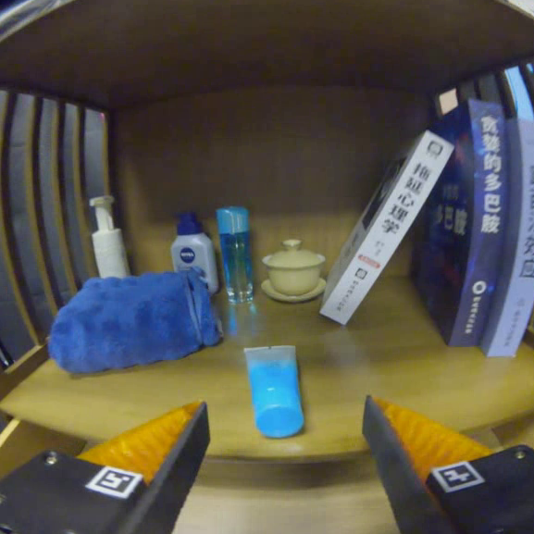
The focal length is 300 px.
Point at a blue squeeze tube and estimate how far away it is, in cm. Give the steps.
Location: (274, 390)
Opposite edges: (251, 394), (299, 387)
Size in the image = √((299 − 251)² + (394 − 387)²) = 49 px
Real size ≈ 3.1 cm
Distance = focal length × real size / size in the image = 300 × 3.1 / 49 = 19.0 cm
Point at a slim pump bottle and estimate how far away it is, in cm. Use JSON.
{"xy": [109, 239], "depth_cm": 35.6}
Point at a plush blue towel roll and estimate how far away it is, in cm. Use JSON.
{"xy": [131, 320], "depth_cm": 23.9}
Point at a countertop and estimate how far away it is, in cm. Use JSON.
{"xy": [391, 353], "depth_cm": 26.8}
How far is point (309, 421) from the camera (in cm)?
19.2
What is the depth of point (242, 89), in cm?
36.7
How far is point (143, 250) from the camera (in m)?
0.458
